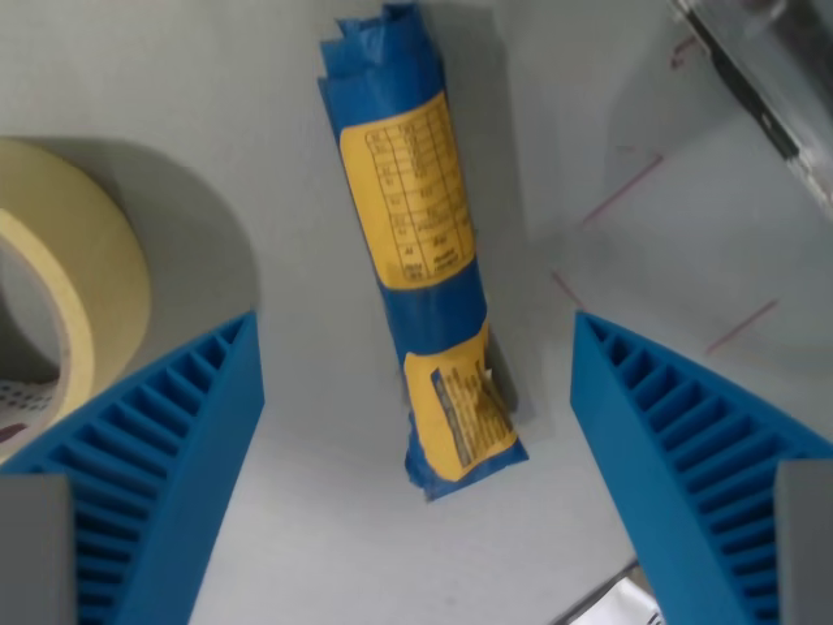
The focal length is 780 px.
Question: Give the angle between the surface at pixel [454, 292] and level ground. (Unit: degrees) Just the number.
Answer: 26

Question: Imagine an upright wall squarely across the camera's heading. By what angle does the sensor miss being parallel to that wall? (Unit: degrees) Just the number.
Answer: 68

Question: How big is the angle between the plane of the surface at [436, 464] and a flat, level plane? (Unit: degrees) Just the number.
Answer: 23

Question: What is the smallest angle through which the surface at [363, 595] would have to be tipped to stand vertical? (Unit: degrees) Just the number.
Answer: 90

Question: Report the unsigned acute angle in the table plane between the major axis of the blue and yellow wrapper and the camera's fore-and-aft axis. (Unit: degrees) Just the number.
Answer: 15

